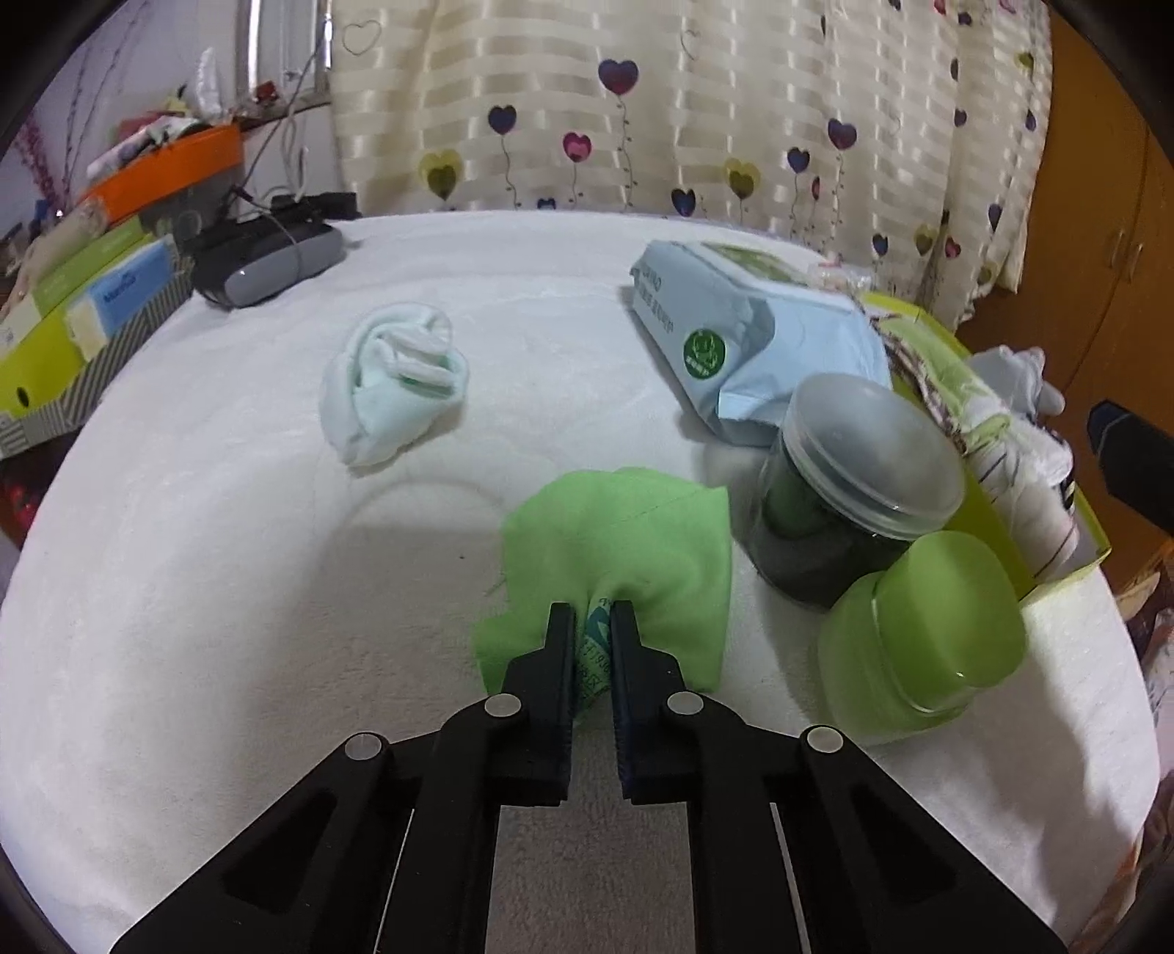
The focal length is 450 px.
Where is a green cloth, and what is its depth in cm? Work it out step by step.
Pixel: (596, 538)
Endpoints: (504, 573), (728, 608)
Size in the image = sqrt((728 - 504)**2 + (608 - 573)**2) = 227 px
True size ~ 7.5 cm
Distance = focal length * true size / size in the image = 450 * 7.5 / 227 = 14.9 cm
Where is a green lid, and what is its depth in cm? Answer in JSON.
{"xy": [947, 607], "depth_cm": 8.2}
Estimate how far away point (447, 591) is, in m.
0.14
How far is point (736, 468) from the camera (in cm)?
19.0
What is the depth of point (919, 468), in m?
0.12
